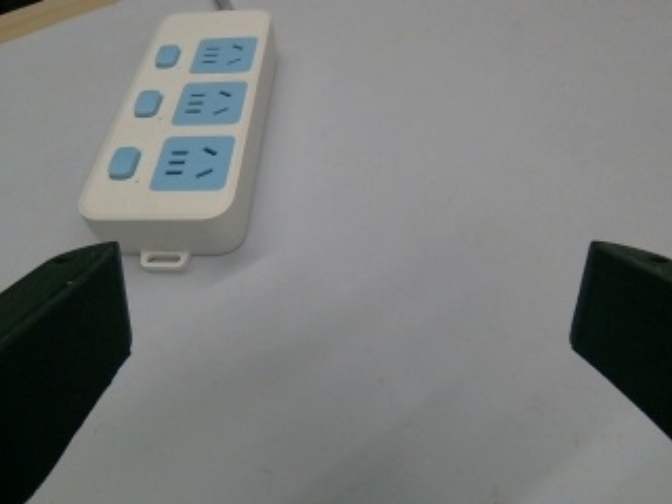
estimated depth of the power strip at (183, 135):
21.5 cm
dist the power strip at (183, 135) to the surface at (269, 238):
6.4 cm
depth of the surface at (269, 238):
21.5 cm
range to the surface at (347, 324):
18.9 cm
depth order the surface at (532, 362) vs the surface at (160, 53) - farther:
The surface at (160, 53)
